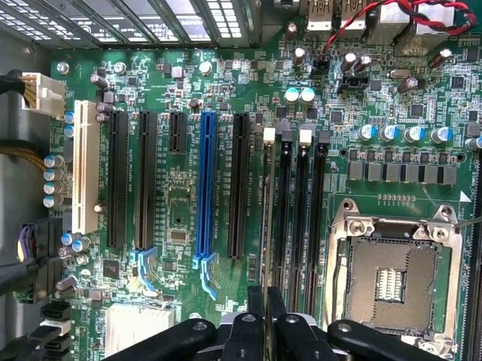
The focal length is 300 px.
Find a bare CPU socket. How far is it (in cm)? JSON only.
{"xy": [392, 278], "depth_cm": 18.0}
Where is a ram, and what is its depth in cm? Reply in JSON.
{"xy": [268, 225], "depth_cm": 18.6}
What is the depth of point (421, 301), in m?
0.178
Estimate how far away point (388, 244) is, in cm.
17.9
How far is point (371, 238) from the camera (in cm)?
17.9
